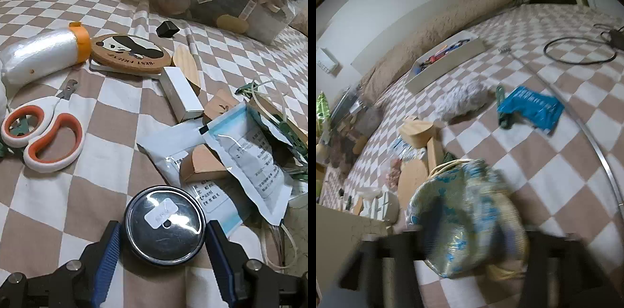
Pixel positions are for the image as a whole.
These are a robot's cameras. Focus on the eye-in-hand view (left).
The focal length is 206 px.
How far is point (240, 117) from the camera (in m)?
0.165
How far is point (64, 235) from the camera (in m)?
0.110
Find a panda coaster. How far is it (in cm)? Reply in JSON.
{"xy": [130, 52], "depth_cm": 19.9}
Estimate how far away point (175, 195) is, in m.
0.121
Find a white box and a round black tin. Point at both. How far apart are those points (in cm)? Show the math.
White box: at (181, 97), depth ≈ 17.7 cm
Round black tin: at (163, 231), depth ≈ 11.2 cm
Gap across the image ≈ 10.2 cm
Depth gap = 17.7 - 11.2 = 6.5 cm
Straight-line distance = sqrt(gap across the image^2 + depth gap^2) = sqrt(10.2^2 + 6.5^2) = 12.1 cm
